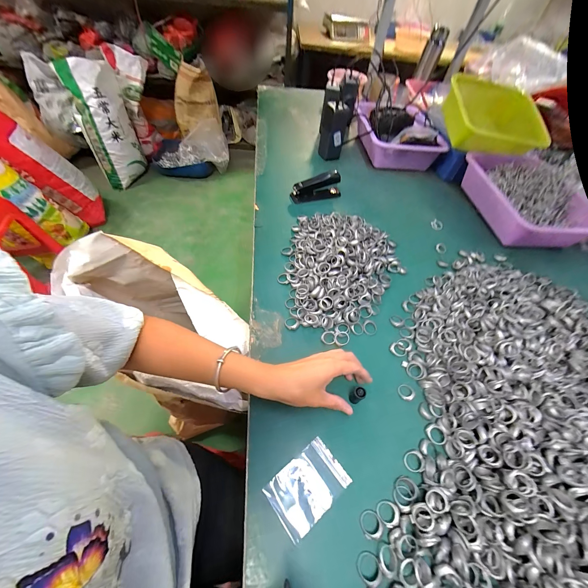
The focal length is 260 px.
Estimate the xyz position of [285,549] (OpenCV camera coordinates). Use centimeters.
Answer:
(-0.8, 25.7, 25.8)

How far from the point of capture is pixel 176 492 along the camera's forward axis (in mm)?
344

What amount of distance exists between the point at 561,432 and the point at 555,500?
0.086 m

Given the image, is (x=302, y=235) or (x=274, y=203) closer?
(x=302, y=235)

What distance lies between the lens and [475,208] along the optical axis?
2.233 feet

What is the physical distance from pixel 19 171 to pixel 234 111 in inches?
58.25

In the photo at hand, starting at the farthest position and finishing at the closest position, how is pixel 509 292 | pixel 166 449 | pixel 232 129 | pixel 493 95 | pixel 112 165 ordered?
pixel 232 129 → pixel 112 165 → pixel 493 95 → pixel 509 292 → pixel 166 449

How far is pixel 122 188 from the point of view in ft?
6.139

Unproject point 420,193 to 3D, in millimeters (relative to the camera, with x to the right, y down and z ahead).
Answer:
(383, -304, 773)

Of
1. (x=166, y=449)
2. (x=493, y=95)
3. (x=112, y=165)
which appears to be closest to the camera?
(x=166, y=449)

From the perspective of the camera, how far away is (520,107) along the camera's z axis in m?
0.710

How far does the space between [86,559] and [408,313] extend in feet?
1.522

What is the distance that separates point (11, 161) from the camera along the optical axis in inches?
52.71

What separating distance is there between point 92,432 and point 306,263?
0.361 m

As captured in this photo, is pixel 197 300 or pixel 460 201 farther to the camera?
pixel 460 201

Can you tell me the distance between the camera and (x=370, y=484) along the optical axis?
0.295 metres

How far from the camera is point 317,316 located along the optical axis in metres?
0.412

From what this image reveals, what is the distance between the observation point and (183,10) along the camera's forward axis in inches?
63.30

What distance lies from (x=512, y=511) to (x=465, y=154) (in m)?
0.769

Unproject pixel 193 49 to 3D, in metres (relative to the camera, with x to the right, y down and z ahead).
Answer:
(-0.641, -1.560, 1.634)

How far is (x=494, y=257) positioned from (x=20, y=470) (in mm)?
752

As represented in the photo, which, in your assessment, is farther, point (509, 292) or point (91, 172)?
point (91, 172)

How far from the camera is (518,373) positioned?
35.7 cm
